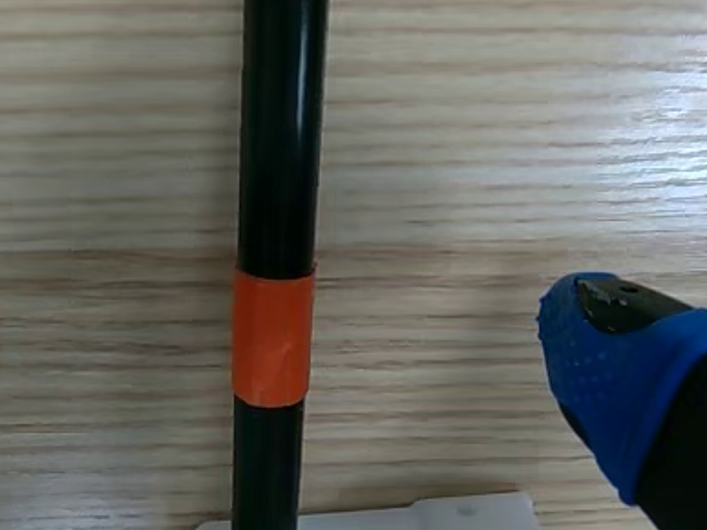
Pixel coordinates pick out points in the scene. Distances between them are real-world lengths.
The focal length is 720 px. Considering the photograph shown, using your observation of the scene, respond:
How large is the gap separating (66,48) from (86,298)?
0.155 feet

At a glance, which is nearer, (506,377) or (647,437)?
(647,437)

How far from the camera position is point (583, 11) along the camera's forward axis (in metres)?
0.128

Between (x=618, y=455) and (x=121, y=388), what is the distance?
0.318 feet

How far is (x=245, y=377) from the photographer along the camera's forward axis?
0.116 meters

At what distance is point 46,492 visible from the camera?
0.505ft

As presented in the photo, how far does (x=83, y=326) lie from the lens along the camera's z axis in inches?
5.44

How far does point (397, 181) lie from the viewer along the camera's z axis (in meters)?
0.136

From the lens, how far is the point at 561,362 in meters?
0.109

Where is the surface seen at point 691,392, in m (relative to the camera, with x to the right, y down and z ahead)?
(0.039, 0.015, 0.085)

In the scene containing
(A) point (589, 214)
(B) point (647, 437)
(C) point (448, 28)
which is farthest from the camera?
(A) point (589, 214)

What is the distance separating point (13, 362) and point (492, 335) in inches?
3.89

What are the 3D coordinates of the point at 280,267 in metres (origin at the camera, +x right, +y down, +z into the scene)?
(-0.011, 0.000, 0.110)

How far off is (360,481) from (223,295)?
58mm

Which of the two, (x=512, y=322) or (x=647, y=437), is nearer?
(x=647, y=437)

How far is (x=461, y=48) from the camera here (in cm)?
12.7

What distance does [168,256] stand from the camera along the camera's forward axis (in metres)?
0.135

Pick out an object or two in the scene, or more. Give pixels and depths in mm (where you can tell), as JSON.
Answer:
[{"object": "band", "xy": [274, 337]}, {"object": "rod", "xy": [278, 110], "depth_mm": 101}]
